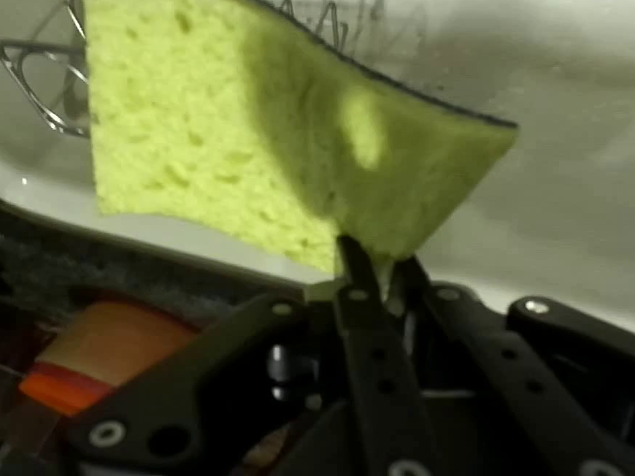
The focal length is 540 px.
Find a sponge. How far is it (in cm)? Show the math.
Location: (262, 141)
Opposite edges: (90, 80), (479, 180)
Apparent span = sqrt((479 - 90)^2 + (180 - 80)^2) = 402 px
Real span: about 12.2 cm
Distance = focal length * real span / apparent span = 540 * 12.2 / 402 = 16.4 cm
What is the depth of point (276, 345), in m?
0.11
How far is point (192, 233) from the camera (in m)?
0.29
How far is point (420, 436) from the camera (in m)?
0.07
